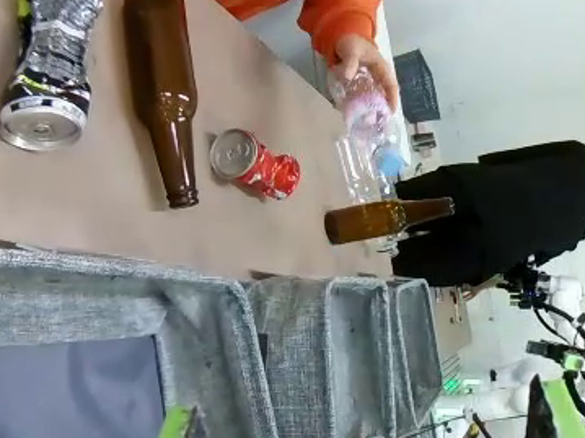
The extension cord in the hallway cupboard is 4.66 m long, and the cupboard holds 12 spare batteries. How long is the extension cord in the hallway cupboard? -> The extension cord is 4.66 m long.
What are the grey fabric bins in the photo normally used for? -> Storing or sorting things
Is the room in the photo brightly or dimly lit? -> Brightly
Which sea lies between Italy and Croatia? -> The Adriatic Sea
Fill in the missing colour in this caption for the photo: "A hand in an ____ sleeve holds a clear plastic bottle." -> Orange
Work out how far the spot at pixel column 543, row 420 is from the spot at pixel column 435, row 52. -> about 336.2cm
